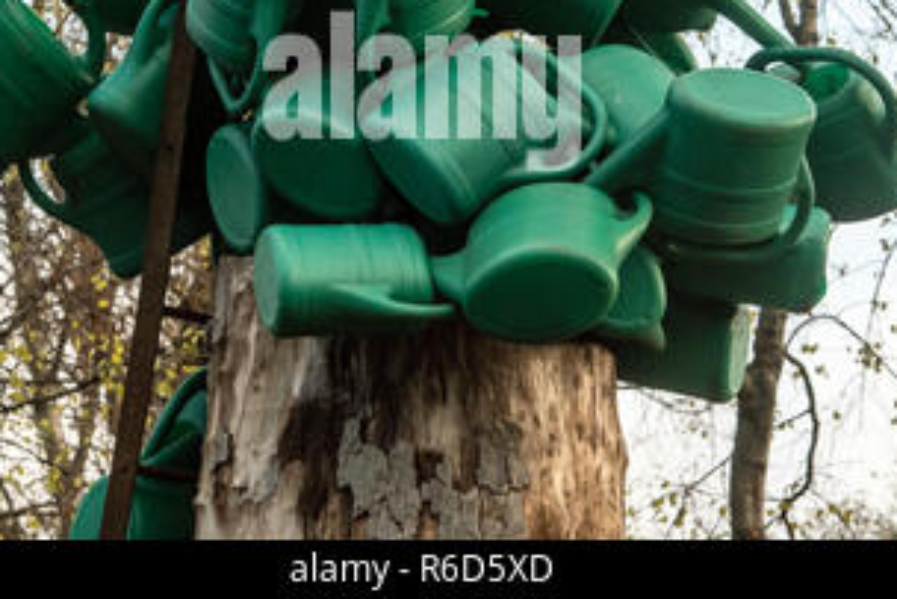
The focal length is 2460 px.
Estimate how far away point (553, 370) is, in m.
3.459
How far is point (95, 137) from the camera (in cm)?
395.7
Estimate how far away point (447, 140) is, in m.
3.345
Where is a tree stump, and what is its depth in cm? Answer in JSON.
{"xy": [405, 435], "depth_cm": 335.0}
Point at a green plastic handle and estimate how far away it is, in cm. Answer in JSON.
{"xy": [842, 60], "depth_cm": 357.8}
